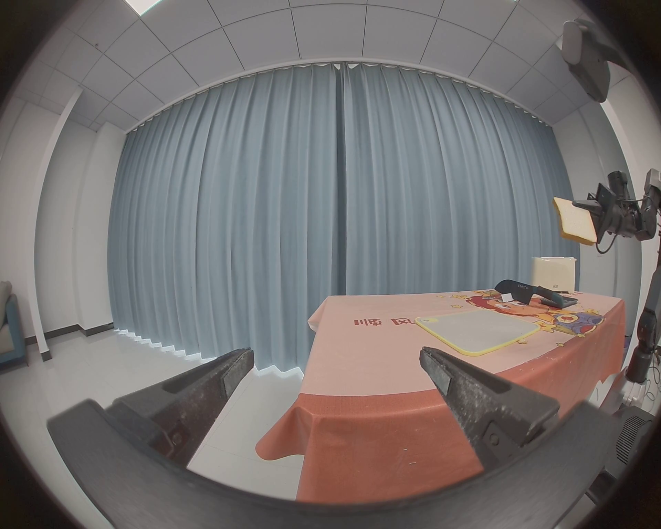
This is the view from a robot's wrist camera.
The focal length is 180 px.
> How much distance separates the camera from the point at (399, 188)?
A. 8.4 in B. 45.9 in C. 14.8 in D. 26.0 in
B. 45.9 in
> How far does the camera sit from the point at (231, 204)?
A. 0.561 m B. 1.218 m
B. 1.218 m
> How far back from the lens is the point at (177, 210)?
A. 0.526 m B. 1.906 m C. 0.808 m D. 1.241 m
D. 1.241 m
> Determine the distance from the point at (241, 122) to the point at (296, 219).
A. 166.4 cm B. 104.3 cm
B. 104.3 cm
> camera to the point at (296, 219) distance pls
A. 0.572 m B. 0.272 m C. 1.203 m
C. 1.203 m
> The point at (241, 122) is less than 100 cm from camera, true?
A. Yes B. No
B. No
